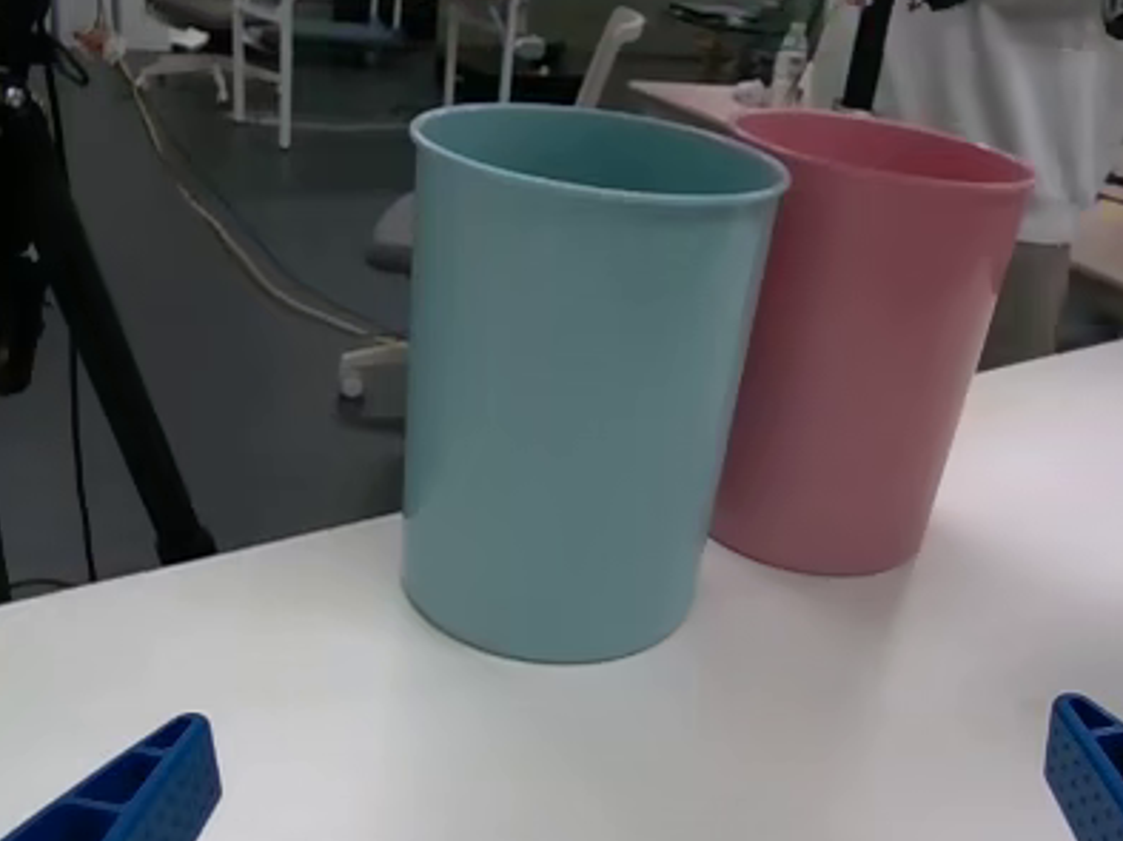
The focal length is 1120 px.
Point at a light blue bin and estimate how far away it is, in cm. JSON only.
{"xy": [577, 337], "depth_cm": 39.1}
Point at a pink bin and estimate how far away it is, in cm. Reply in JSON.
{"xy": [882, 286], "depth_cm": 48.2}
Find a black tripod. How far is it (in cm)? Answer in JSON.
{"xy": [21, 229], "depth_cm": 72.5}
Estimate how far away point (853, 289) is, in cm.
48.5
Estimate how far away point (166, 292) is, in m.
2.886
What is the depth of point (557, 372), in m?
0.397
